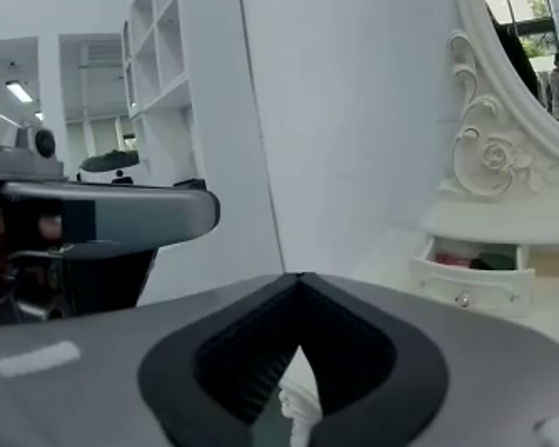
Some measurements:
Which object has the greater depth, the surface at (94, 64) or the small knob?

surface at (94, 64)

